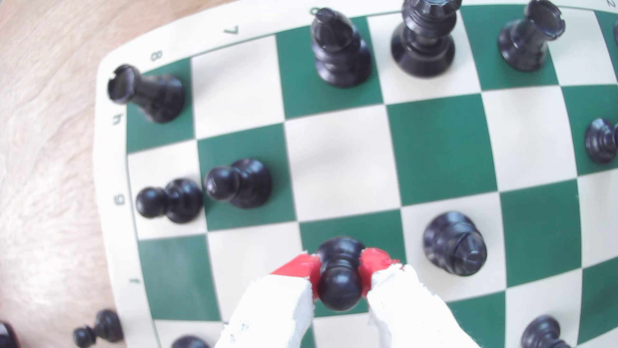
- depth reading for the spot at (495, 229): 5 inches.
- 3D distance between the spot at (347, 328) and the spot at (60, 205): 6 inches.
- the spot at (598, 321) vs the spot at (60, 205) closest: The spot at (598, 321).
